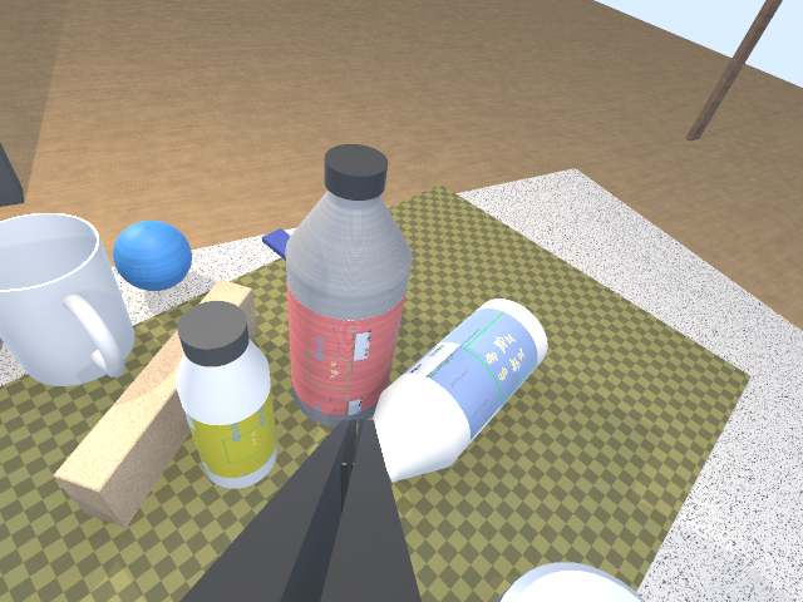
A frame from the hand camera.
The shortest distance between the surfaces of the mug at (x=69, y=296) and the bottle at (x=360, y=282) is 100 mm.
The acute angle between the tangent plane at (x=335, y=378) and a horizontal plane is 90 degrees.
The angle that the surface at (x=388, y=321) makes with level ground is 89 degrees.
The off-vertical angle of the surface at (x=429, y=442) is 41 degrees.
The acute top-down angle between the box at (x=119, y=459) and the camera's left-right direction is 75 degrees.
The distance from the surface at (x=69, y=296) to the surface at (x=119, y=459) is 103 mm.
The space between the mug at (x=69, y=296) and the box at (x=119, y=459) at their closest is 18 mm.
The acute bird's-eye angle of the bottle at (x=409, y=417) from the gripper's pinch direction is 48 degrees.
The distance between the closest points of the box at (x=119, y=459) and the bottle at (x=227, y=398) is 14 mm.
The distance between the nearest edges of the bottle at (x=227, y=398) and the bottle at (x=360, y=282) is 25 mm.
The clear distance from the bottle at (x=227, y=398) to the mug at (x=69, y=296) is 58 mm.
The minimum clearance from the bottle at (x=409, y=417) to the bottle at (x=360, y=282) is 5 mm.
